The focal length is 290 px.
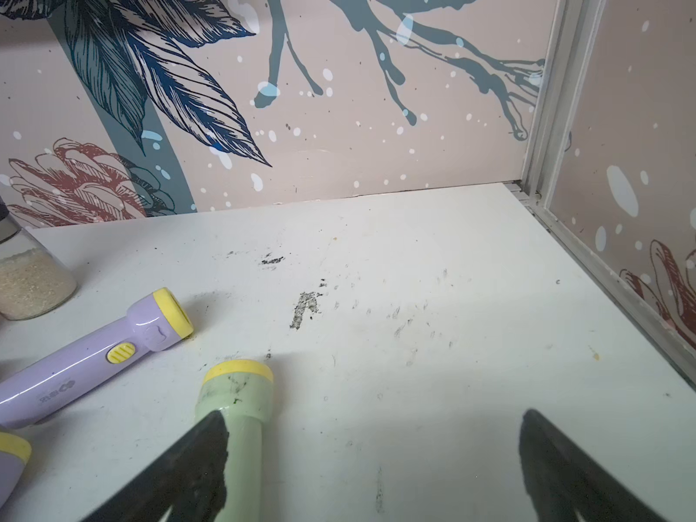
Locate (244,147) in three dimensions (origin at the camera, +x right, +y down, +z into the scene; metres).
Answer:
(-0.159, -0.166, 0.474)

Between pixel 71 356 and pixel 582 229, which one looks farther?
pixel 582 229

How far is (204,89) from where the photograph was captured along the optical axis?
0.43m

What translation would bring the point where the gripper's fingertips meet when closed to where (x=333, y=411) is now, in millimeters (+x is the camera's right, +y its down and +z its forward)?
(-18, 51, 117)

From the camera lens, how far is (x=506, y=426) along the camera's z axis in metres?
0.18

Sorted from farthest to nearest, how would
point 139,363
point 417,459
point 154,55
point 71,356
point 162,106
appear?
point 162,106 → point 154,55 → point 139,363 → point 71,356 → point 417,459

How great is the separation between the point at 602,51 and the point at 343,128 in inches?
13.19

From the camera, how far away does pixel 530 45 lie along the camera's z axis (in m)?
0.37

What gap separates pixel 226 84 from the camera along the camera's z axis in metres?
0.43

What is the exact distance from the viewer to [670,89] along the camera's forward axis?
0.24 m

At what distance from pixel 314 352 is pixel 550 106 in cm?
44.0

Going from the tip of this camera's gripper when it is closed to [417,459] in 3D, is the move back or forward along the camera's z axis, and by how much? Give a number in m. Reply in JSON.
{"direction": "forward", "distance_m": 0.085}

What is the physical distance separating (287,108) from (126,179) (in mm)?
290

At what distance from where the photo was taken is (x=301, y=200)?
0.51 meters

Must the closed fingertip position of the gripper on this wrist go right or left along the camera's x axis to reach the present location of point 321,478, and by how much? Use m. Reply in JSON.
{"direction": "left", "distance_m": 0.025}

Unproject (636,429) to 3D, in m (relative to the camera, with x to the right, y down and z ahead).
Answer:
(0.183, 0.100, 0.170)

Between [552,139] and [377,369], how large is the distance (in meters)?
0.41

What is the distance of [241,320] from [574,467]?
0.28m

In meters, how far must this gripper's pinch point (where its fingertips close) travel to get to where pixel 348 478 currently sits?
0.11

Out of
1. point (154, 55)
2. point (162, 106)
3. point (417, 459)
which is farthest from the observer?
point (162, 106)

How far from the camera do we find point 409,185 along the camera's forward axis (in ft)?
1.61

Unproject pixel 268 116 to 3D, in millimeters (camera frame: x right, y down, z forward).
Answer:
(-117, -202, 449)

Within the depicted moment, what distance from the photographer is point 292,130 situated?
0.46 meters

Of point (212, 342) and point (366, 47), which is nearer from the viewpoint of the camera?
point (212, 342)

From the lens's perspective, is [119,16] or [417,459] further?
[119,16]

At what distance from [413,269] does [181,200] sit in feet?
1.38

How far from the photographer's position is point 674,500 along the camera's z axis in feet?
0.47
